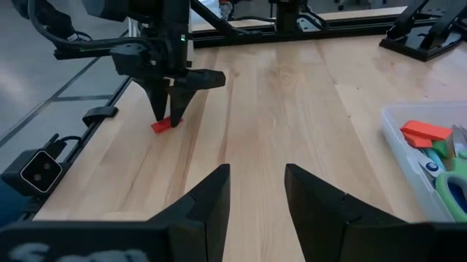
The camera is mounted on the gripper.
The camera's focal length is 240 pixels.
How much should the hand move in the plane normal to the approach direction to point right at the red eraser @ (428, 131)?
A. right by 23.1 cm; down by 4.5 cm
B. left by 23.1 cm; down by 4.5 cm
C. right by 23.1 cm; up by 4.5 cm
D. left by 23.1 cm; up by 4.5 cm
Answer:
A.
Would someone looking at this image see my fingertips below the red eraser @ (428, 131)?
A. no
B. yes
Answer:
B.
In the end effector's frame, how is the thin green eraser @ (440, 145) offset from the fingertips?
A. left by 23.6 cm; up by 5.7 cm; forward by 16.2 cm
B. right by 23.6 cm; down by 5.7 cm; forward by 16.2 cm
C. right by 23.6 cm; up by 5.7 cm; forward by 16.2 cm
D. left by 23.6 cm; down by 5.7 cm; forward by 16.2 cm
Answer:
B.
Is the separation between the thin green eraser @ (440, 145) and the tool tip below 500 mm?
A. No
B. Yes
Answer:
B.
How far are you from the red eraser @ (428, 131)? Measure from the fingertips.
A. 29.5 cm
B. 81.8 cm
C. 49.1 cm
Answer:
A.
